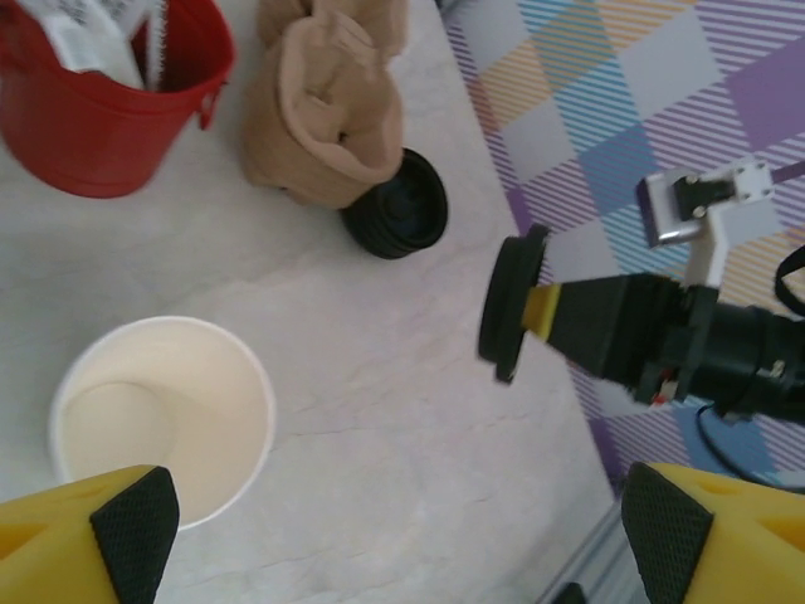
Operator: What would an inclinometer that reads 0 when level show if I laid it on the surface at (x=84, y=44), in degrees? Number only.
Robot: 30
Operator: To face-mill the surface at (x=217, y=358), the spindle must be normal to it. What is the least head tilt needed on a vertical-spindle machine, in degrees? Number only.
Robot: 80
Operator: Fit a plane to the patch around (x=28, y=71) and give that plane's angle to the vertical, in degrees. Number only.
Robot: 2
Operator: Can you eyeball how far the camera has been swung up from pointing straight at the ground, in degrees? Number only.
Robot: 46
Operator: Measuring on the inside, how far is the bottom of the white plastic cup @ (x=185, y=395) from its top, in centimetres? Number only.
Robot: 10.9
